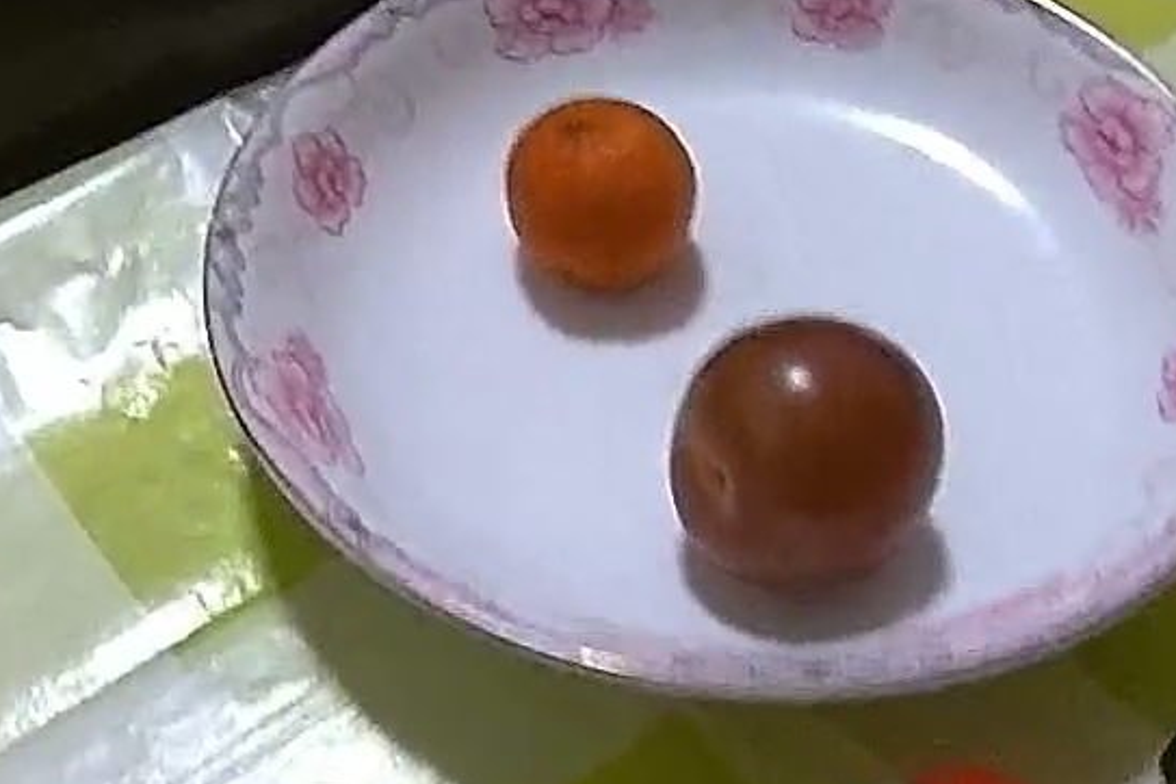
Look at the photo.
Question: Looking from the bottom of the picture upward, is the orange at pixel column 598, row 170 seen later than the dark red round fruit at pixel column 802, row 464?
A. no
B. yes
Answer: B

Question: Does the left side of the frame lie nearer to the white plate at pixel column 934, row 161 than the right side does?
A. no
B. yes
Answer: A

Question: In a horizontally flipped copy of this photo, which side of the orange at pixel column 598, row 170 would the dark red round fruit at pixel column 802, row 464 be on: left or right?
A. right
B. left
Answer: B

